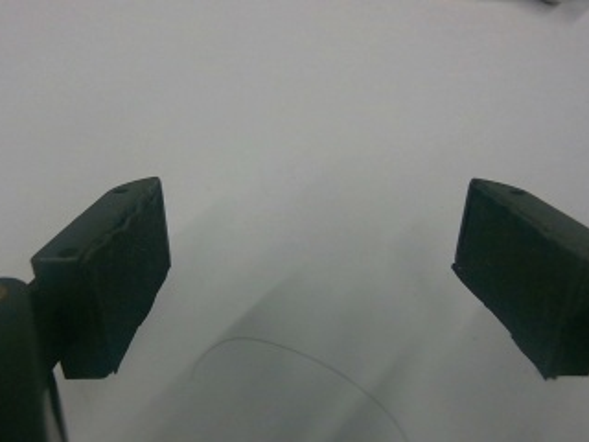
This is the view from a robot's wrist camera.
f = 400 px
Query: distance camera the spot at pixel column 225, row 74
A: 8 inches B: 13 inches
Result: A
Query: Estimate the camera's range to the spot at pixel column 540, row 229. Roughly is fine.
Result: 3 inches
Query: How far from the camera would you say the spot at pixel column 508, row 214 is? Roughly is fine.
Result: 3 inches
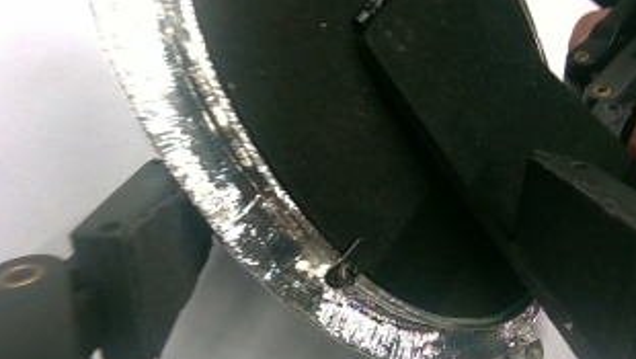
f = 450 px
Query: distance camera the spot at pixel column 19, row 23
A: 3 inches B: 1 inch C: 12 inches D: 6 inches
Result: D
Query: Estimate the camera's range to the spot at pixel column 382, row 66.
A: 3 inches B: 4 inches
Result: B
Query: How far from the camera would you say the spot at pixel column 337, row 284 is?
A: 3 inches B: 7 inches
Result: A
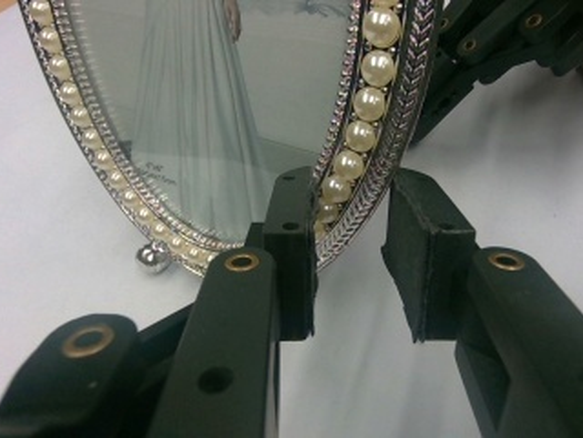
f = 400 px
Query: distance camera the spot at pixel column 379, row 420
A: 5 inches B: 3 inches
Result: A
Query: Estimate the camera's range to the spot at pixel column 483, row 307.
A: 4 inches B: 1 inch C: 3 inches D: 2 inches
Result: C
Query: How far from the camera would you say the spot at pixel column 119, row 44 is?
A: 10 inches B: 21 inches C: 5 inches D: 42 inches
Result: C
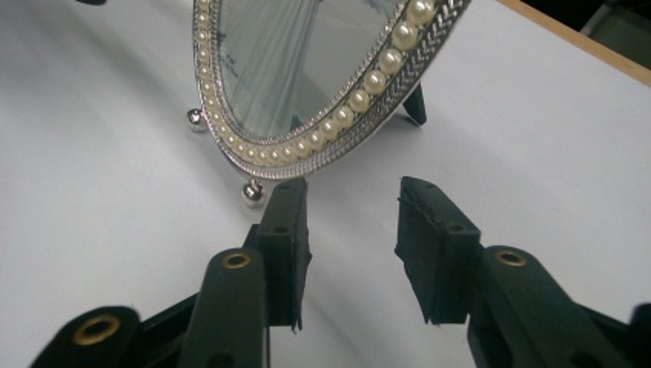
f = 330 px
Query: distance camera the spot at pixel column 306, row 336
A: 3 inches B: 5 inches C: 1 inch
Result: B
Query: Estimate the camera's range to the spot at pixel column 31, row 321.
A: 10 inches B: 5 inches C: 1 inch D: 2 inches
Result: B
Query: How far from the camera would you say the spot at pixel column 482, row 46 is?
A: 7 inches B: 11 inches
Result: B
